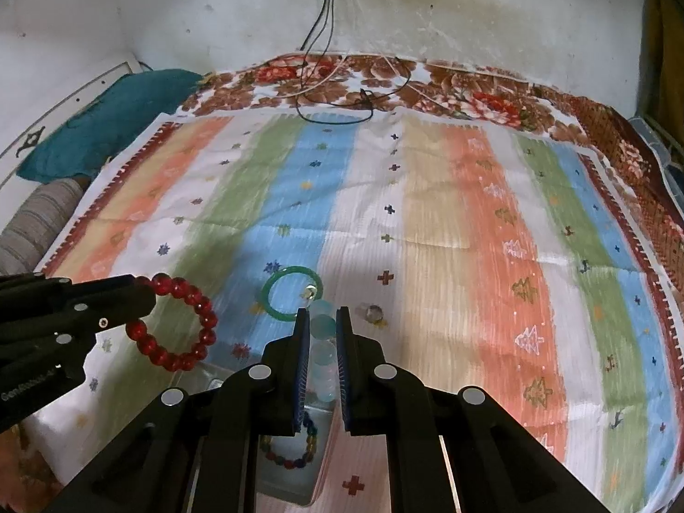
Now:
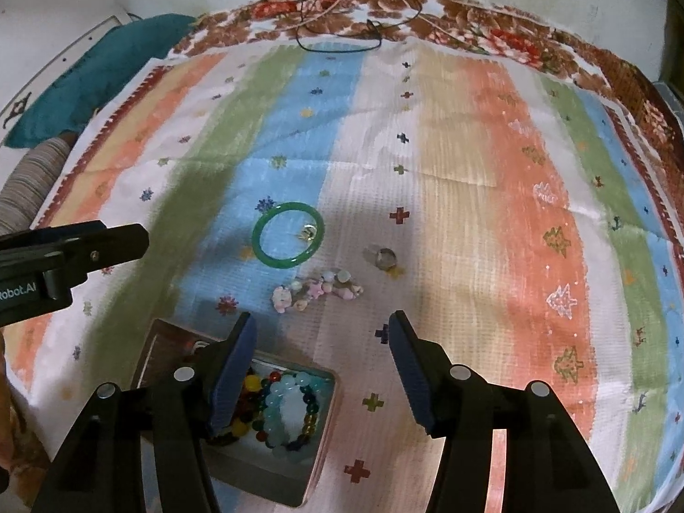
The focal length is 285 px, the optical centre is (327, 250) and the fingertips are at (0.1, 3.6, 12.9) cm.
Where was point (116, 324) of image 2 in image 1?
[134, 362]
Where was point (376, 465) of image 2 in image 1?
[370, 483]
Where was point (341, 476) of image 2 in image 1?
[340, 490]
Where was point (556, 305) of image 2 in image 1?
[524, 344]
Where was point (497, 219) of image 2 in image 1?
[469, 276]
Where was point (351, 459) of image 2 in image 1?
[348, 475]
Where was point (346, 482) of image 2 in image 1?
[344, 495]
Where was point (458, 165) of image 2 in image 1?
[437, 231]
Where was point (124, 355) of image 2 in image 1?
[142, 389]
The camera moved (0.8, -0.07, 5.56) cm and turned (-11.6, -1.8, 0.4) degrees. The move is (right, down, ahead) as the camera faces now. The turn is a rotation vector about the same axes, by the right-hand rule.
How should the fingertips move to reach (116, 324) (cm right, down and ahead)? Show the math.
Match in image 1: (134, 362)
Lens distortion: too large to triangulate
Depth by eye ≈ 23.5 cm
Right of the camera ≈ -22.5 cm
Down from the camera ≈ 7.9 cm
From the fingertips = (right, down, depth) - fingertips = (-22.5, 7.9, 23.5) - (0.1, 3.6, 12.9) = (-22.6, 4.3, 10.6) cm
Would the fingertips close on that exact spot? no
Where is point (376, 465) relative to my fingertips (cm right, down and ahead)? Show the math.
Match in image 1: (370, 483)
Lens distortion: too large to triangulate
Depth by eye ≈ 16.3 cm
Right of the camera ≈ 3.6 cm
Down from the camera ≈ 15.8 cm
From the fingertips = (right, down, depth) - fingertips = (3.6, 15.8, 16.3) - (0.1, 3.6, 12.9) = (3.5, 12.2, 3.4) cm
Would the fingertips close on that exact spot? no
